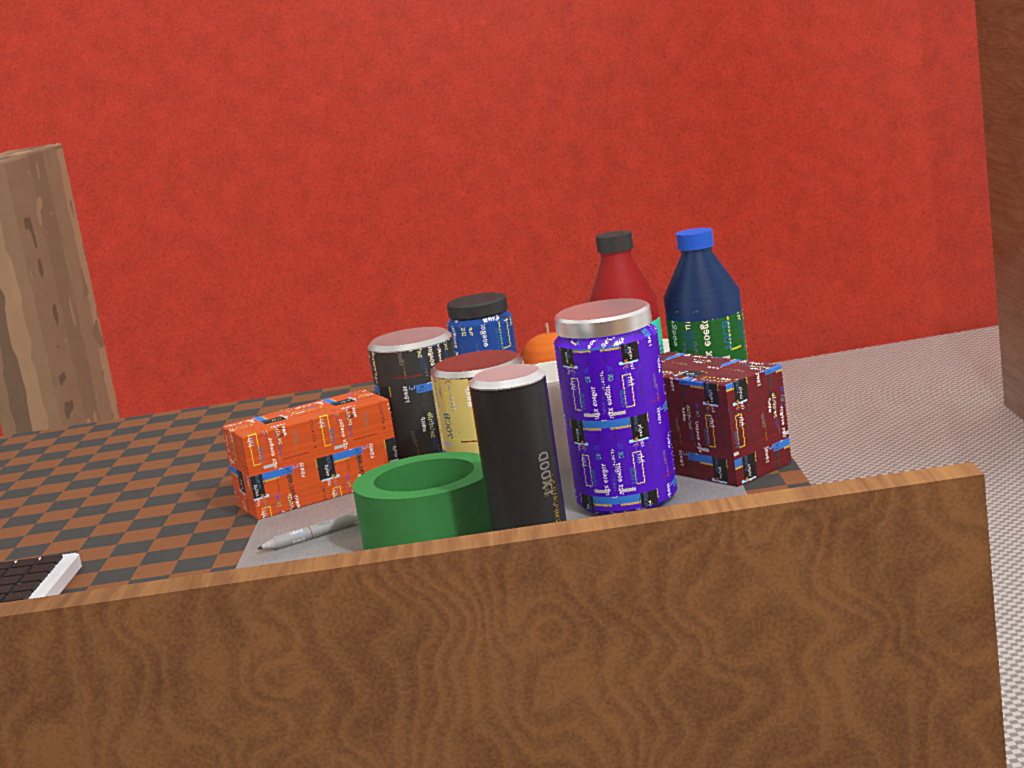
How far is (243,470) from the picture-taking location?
4.207ft

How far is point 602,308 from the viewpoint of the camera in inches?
45.54

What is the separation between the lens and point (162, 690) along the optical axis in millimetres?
755

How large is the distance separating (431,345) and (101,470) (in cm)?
38.8

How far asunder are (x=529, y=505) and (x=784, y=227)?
3.87m

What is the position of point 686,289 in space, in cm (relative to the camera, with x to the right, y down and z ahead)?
(14.3, -7.8, 128.8)

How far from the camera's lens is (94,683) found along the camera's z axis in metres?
0.75

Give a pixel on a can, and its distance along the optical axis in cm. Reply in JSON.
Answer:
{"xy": [517, 446], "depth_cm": 105.7}

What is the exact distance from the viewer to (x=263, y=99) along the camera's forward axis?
4568 mm

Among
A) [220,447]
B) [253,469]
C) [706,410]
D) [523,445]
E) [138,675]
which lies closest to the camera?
[138,675]

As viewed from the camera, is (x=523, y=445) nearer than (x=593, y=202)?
Yes

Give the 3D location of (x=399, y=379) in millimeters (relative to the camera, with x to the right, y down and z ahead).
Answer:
(-96, -4, 1335)

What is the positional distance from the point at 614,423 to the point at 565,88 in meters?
3.62

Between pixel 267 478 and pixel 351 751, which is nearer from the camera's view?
pixel 351 751

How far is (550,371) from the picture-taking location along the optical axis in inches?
52.85

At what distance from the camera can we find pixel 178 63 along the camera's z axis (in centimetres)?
452.2

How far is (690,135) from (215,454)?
3.41m

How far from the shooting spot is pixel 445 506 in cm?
112.0
